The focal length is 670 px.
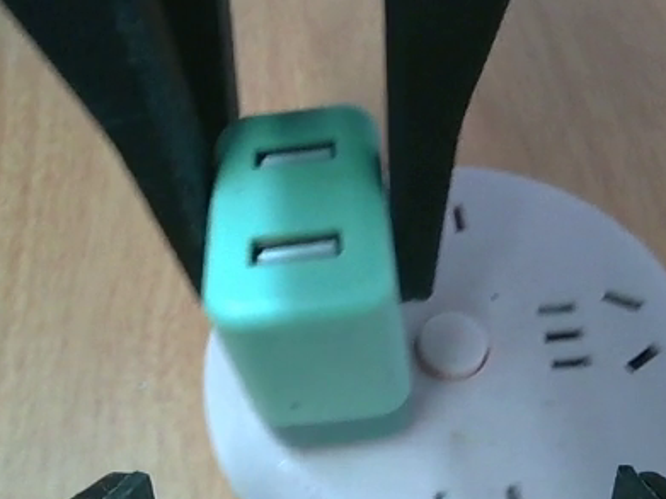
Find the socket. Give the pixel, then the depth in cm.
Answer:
(535, 450), 11.5 cm

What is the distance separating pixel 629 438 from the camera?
0.369ft

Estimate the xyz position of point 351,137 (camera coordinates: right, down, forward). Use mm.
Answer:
(3, -17, 103)

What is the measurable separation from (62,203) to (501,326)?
0.138m

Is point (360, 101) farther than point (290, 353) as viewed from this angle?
Yes

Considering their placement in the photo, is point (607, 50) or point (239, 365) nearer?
point (239, 365)

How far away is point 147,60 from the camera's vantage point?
0.085 meters

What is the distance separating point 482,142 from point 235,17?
10.9 centimetres

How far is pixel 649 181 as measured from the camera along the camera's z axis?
0.194 m

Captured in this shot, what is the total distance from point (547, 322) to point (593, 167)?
87 mm

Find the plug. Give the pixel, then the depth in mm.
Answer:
(305, 297), 86 mm

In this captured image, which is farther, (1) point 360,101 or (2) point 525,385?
(1) point 360,101

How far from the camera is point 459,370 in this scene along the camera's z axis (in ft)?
0.411

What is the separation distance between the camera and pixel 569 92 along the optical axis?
21.9 cm

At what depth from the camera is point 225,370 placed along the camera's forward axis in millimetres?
132

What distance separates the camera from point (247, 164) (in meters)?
0.102

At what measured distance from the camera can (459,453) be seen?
11.7 centimetres

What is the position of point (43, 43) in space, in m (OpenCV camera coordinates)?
(-0.035, -0.025, 0.083)

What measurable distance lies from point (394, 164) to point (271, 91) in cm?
14.6
